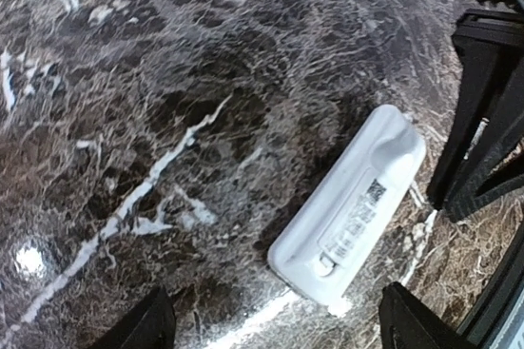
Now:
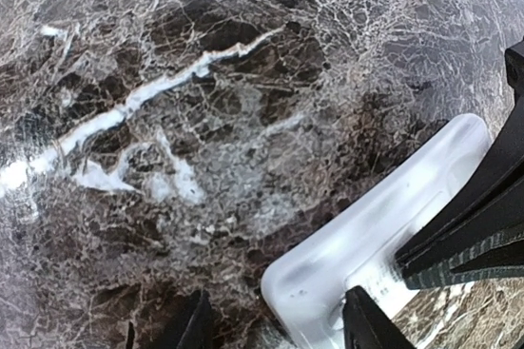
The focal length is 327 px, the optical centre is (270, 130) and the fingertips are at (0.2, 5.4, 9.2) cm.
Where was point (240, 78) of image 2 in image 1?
[214, 138]
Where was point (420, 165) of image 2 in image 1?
[351, 155]
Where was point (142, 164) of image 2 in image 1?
[172, 209]
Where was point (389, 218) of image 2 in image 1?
[336, 196]
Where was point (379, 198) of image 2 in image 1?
[327, 185]
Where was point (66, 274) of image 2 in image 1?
[145, 293]
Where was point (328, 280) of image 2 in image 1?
[309, 244]
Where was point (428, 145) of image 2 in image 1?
[355, 138]
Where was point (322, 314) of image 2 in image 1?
[312, 268]
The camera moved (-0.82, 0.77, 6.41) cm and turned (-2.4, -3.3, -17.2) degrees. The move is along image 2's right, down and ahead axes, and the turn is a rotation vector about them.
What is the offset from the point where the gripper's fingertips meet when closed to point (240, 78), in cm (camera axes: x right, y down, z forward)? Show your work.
Match in image 1: (214, 138)
Lens distortion: small
Without the rotation = (214, 138) rotated by (2.4, 3.3, 17.2) degrees = (235, 110)
Shift in y = 110 - 78 = 32 px
Pixels from centre = 110 - 130 = -20 px
Depth = (focal length × move down - pixels from centre × move ahead) / shift = (327 × 0.77 - (-20) × 6.41) / 32 = (251.79 - (-128.2)) / 32 = 379.99 / 32 = 11.9 cm
Right of the camera = (x - centre x) × depth / focal length = (240 - 270) × 11.9 / 327 = -1.1 cm
Down from the camera = (y - centre y) × depth / focal length = (78 - 130) × 11.9 / 327 = -1.9 cm
From the fingertips = (right, down, depth) - fingertips = (-1.1, -1.9, 11.9) - (0.2, 5.4, 9.2) = (-1.3, -7.3, 2.7) cm
If I closed now, would that point be between the fingertips? no
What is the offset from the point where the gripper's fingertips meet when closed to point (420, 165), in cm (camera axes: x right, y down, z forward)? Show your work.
Match in image 1: (351, 155)
Lens distortion: too large to triangulate
Depth by eye ≈ 12.2 cm
Right of the camera ≈ 6.1 cm
Down from the camera ≈ 1.4 cm
From the fingertips = (right, down, depth) - fingertips = (6.1, 1.4, 12.2) - (0.2, 5.4, 9.2) = (5.9, -4.0, 3.0) cm
If I closed now, would that point be between the fingertips? no
